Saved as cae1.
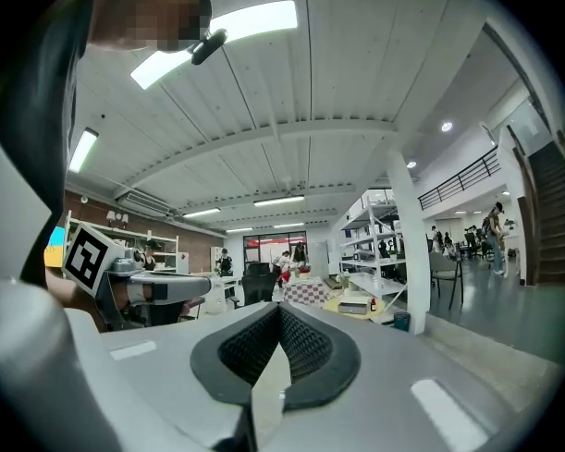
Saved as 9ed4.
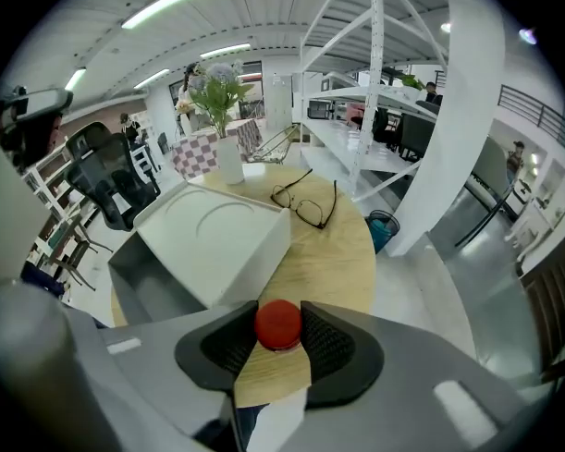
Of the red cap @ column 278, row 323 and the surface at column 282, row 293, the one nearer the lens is the red cap @ column 278, row 323.
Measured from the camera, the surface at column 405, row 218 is 0.80m away.
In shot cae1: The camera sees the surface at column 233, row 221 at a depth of 4.78m.
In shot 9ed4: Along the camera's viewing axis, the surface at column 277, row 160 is 1.10m out.
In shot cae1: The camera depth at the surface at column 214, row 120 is 1.40m.
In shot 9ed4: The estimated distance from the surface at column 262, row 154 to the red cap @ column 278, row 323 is 1.43m.
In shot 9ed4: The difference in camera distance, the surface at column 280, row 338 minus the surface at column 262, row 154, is -1.20m.
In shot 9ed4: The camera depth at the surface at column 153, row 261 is 0.20m.
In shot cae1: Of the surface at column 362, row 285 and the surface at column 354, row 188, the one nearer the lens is the surface at column 362, row 285.
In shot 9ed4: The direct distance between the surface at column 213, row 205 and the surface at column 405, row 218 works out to 1.14m.
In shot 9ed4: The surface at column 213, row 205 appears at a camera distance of 0.20m.
